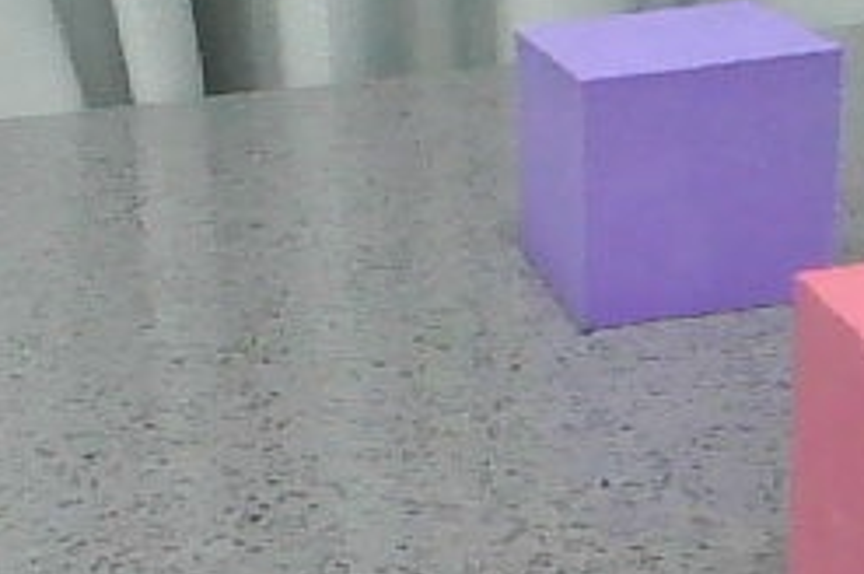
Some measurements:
Any idea how wide the matte purple foam cube seen at (683, 127) is? Measure in inches. Answer: around 3.1 inches
distance from camera to the matte purple foam cube seen at (683, 127)? Measure in inches. Answer: around 15.1 inches
